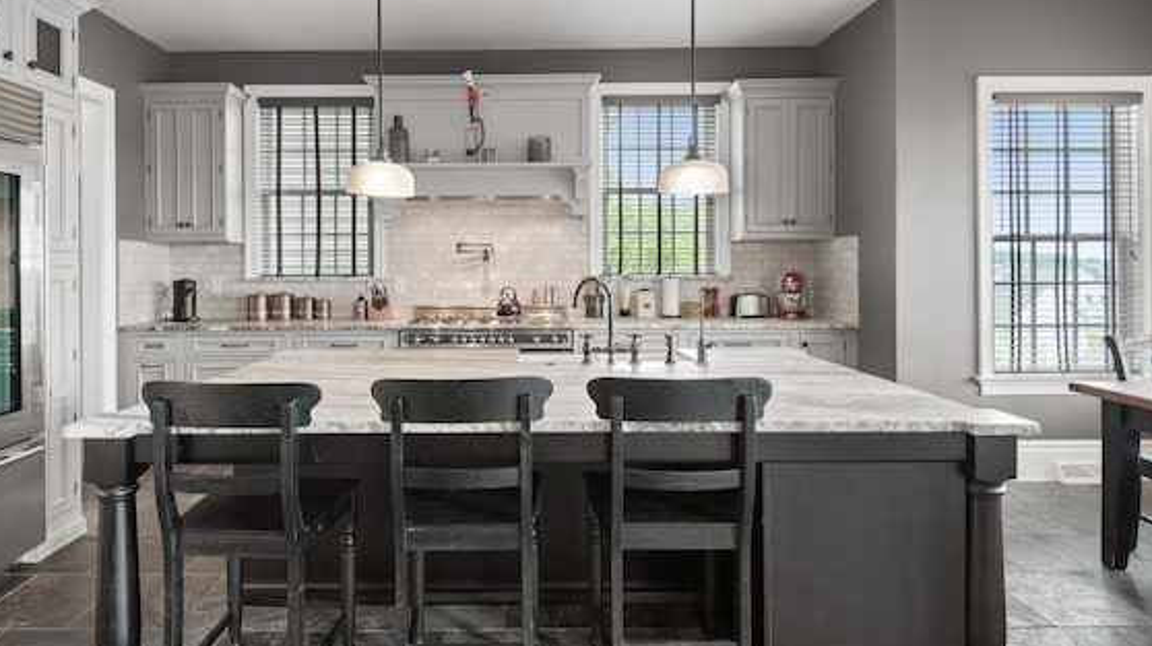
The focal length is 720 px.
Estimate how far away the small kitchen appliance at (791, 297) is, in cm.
532.0
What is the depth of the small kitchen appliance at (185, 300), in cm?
518.0
